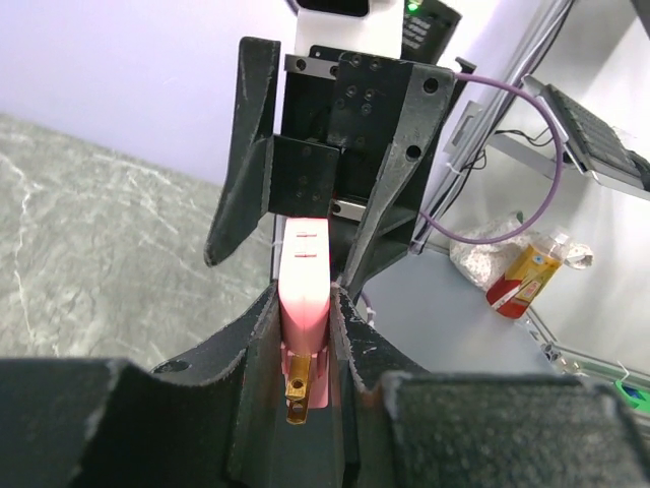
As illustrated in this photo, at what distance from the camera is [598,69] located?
2.419 ft

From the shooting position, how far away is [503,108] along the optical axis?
684mm

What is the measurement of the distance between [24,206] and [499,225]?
2.595 ft

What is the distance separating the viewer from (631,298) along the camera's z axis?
3.549ft

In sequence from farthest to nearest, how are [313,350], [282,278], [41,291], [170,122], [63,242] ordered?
[170,122] → [63,242] → [41,291] → [282,278] → [313,350]

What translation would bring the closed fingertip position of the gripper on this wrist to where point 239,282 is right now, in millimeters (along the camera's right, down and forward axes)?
(-105, 29, 373)

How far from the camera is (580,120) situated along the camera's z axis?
623 millimetres

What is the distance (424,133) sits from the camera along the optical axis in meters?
0.189

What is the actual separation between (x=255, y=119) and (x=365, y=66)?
0.204ft

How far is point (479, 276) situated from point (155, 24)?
72.0 centimetres

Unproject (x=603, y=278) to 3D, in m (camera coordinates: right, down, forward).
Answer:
(0.740, 0.083, 1.039)

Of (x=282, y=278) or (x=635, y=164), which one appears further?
(x=635, y=164)

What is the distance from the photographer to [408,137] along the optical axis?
190 mm

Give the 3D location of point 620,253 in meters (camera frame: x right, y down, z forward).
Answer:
(0.757, 0.018, 1.004)

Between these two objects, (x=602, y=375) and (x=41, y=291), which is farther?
(x=602, y=375)

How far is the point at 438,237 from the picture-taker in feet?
2.886

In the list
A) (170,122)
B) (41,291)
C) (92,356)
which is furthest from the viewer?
(170,122)

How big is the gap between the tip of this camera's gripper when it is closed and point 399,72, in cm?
12.4

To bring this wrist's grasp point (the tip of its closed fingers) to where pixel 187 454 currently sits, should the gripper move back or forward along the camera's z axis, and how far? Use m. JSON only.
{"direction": "back", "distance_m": 0.115}

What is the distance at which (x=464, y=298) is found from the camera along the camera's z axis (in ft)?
2.434

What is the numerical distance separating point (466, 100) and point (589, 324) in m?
0.810

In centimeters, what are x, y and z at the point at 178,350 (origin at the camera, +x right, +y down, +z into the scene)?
(-14.6, 10.4, 39.7)

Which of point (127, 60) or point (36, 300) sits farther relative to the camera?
point (127, 60)

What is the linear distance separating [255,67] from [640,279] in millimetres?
1232

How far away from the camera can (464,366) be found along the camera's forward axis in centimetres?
56.6

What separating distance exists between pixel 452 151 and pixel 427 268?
22.8 centimetres

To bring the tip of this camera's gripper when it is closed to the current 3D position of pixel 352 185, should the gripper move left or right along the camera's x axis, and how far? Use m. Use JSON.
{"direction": "right", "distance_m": 0.023}
